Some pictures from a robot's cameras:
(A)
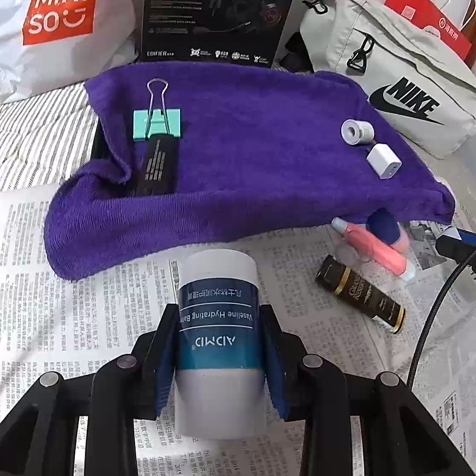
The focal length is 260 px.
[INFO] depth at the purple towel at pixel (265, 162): 22 cm.
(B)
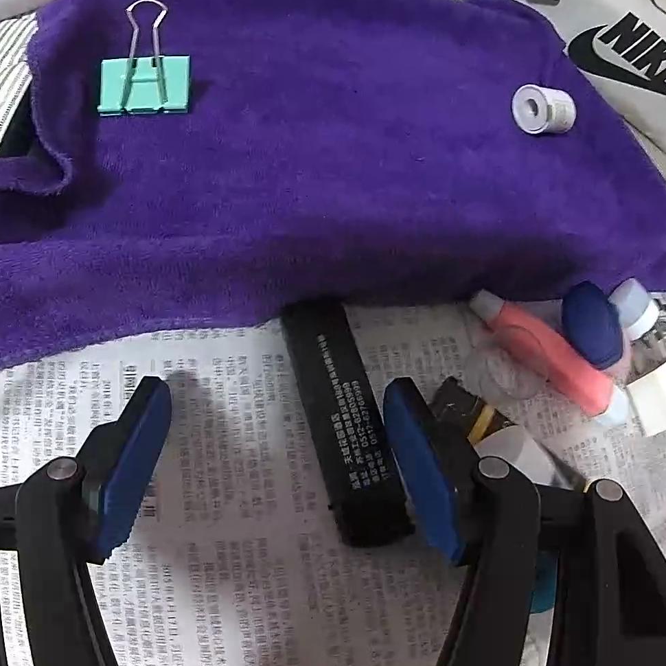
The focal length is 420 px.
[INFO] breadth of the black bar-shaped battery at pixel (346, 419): 2 cm.
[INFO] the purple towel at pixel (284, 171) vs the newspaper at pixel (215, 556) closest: The newspaper.
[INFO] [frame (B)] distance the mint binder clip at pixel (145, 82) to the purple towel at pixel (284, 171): 8 cm.
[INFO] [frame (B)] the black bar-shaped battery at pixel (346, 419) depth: 11 cm.
